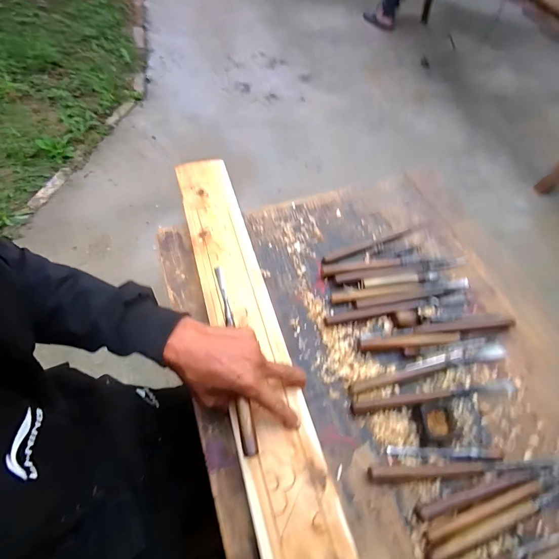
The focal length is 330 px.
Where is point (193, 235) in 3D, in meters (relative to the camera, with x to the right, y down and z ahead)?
(-0.149, -0.075, 0.573)

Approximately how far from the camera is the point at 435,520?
0.398m

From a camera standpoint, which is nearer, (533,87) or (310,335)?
(310,335)

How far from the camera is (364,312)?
0.541 meters

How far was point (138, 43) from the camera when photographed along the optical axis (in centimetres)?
192.5

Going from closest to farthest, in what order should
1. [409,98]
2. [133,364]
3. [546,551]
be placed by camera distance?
1. [546,551]
2. [133,364]
3. [409,98]

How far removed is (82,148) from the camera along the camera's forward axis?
4.423 ft

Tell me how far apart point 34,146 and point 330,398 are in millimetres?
1550

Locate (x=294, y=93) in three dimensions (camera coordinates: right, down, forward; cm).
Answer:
(8.3, -99.3, 177.9)

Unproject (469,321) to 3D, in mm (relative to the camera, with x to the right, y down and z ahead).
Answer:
(307, 68, 538)

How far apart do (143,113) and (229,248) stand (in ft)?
4.225

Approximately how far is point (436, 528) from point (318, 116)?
1745 millimetres

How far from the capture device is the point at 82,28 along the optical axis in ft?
6.272

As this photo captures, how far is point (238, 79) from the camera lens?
5.943 feet

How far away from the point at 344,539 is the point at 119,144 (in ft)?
5.092

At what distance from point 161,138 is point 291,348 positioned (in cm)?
131.6

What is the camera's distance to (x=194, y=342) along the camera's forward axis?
1.235ft

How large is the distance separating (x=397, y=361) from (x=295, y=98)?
1.662 metres

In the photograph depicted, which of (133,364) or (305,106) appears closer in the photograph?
(133,364)

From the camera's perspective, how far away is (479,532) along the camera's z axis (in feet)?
1.278

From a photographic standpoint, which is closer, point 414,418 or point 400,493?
point 400,493

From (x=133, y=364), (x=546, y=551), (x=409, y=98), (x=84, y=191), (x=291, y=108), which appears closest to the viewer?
(x=546, y=551)

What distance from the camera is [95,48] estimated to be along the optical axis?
1775 millimetres
